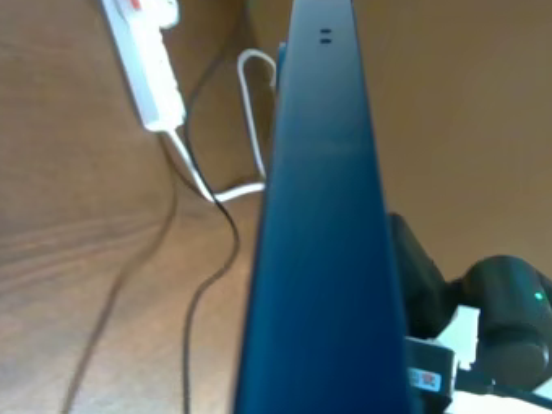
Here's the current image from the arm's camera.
Query: Pixel (x=543, y=351) and pixel (x=533, y=39): which of them is farther from the lens?
Result: pixel (x=533, y=39)
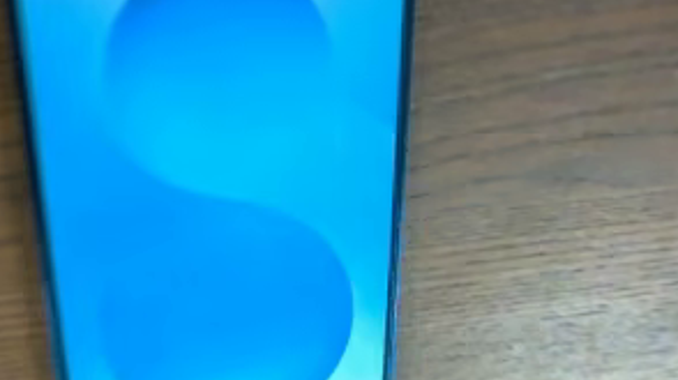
Query: Pixel (x=448, y=143) and pixel (x=231, y=97): which of them is farther from the lens?
Result: pixel (x=448, y=143)
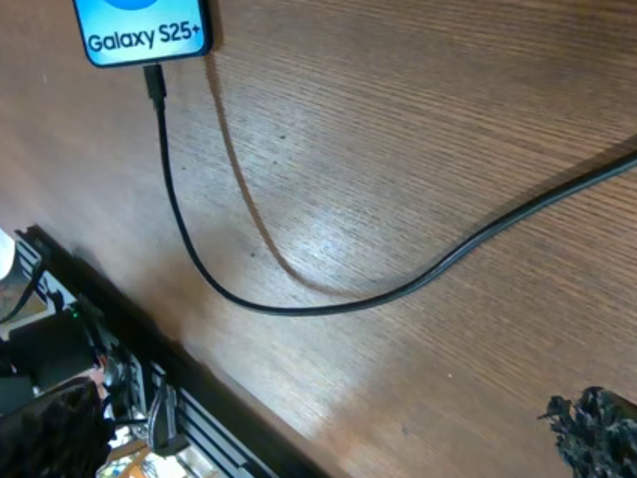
Query: Pixel (x=553, y=140) and pixel (x=406, y=181): which of them is farther from the lens?
Result: pixel (x=406, y=181)
